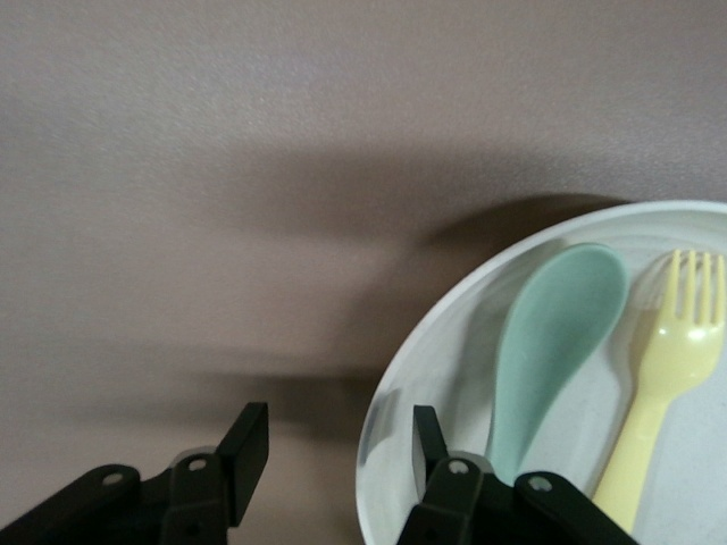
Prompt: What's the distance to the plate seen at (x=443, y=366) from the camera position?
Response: Roughly 0.168 m from the viewpoint.

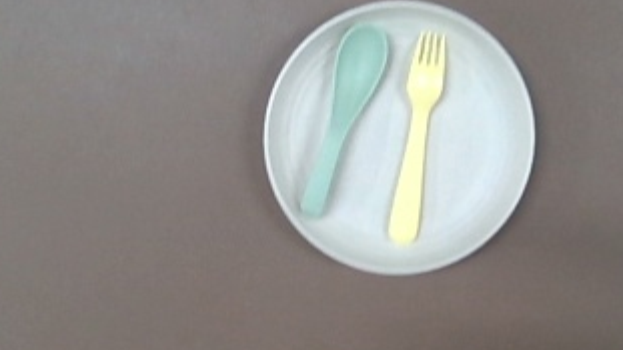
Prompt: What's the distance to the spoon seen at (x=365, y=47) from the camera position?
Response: Roughly 0.574 m from the viewpoint.

